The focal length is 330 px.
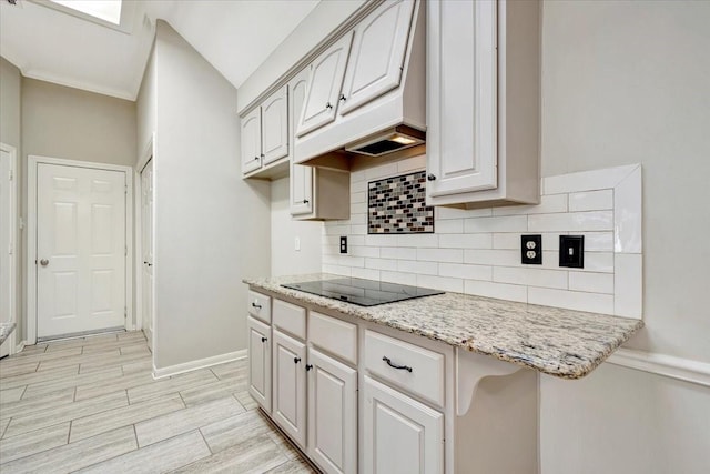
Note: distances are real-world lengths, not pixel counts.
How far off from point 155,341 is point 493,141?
300 cm

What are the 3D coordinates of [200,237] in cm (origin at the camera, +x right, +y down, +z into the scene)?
(-143, 0, 303)

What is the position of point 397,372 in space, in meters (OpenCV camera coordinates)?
(0.15, 0.47, 1.15)

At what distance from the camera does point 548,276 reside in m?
1.32

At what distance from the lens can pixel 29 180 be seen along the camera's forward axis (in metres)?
3.62

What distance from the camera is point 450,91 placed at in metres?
1.33

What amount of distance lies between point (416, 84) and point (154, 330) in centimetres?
284

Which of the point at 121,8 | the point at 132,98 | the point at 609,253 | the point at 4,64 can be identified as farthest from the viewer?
the point at 132,98

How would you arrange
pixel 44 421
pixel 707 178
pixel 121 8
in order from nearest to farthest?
1. pixel 707 178
2. pixel 44 421
3. pixel 121 8

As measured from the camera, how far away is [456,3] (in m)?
1.31

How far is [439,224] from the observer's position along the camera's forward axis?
173cm

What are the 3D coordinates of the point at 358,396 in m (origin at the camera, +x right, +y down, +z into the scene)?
(0.02, 0.66, 1.35)

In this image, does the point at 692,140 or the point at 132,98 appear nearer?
the point at 692,140

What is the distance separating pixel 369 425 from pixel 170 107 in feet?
9.75

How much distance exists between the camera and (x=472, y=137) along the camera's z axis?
1.26 meters

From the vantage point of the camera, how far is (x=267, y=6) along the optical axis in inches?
93.0

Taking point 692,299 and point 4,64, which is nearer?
point 692,299

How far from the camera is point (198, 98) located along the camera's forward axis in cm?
302

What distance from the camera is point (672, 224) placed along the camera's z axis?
3.45 feet

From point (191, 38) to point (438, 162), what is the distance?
2.78m

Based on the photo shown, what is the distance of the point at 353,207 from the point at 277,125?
966 mm

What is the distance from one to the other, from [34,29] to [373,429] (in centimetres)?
428
